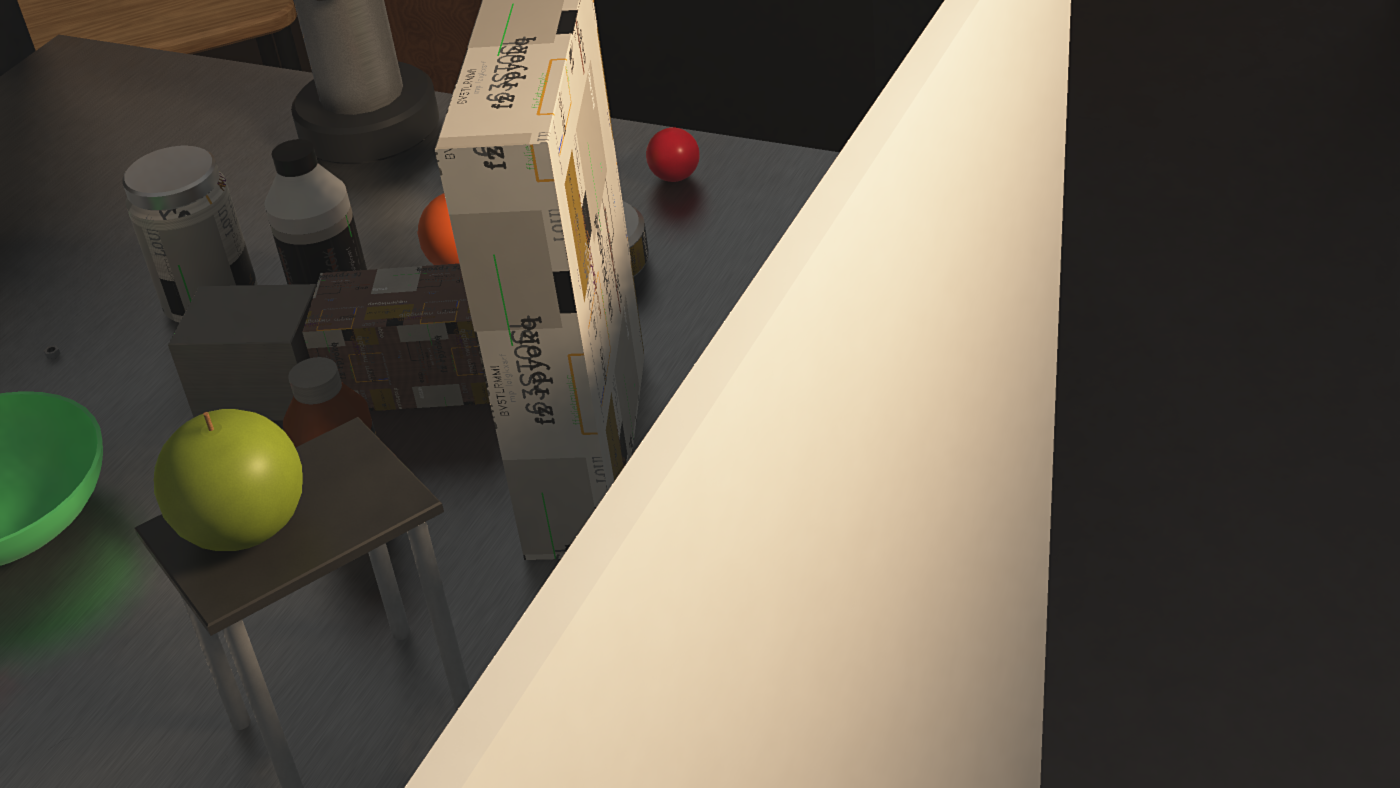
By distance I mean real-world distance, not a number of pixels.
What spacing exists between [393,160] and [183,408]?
33.2 cm

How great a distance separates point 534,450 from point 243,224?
1.664ft

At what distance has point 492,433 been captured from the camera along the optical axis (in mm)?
1219

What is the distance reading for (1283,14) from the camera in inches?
130.76

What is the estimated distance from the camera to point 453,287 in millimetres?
1229

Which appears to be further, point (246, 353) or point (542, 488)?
point (246, 353)

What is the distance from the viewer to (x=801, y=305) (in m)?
0.890

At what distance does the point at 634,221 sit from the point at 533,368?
0.342m

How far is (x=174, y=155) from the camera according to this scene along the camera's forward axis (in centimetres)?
131.2

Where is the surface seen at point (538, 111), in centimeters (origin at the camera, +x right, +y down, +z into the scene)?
(-8.5, -14.9, 95.0)

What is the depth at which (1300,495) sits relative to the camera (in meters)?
2.344

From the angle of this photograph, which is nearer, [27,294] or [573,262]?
[573,262]

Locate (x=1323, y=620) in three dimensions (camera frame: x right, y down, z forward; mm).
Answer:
(753, 274, 2175)

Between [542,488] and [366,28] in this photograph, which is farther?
[366,28]

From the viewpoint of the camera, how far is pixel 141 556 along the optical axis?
115.6 cm

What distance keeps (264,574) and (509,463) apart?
203 millimetres

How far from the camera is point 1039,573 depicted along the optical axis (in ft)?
5.329

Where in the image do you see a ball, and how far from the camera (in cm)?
[672,154], 141.2 cm
